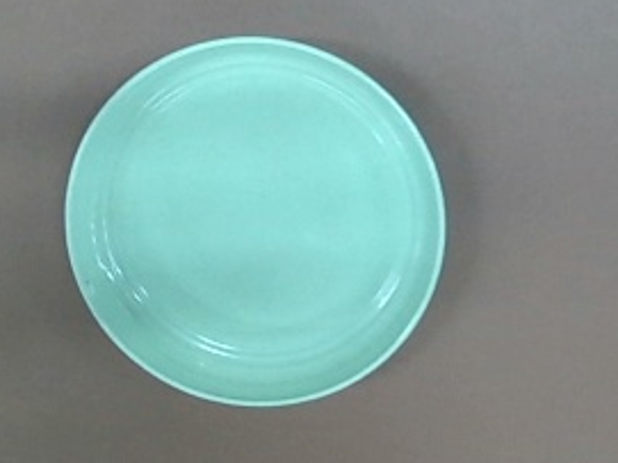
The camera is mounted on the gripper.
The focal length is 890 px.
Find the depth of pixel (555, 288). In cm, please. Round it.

about 48 cm

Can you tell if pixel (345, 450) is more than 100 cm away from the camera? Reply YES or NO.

NO

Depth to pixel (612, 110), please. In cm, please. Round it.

about 46 cm

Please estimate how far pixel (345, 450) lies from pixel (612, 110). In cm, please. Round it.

about 25 cm

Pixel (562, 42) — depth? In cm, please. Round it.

about 45 cm

